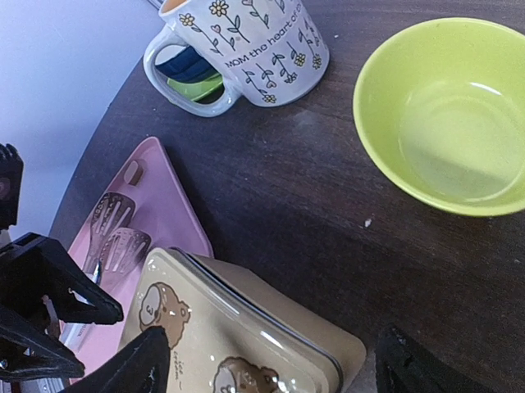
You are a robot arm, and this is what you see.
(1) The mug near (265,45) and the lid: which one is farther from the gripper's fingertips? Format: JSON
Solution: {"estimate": "mug"}
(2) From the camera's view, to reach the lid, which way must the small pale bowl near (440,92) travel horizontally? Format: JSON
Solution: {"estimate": "left"}
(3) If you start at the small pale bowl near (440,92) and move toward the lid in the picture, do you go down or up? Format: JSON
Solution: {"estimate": "down"}
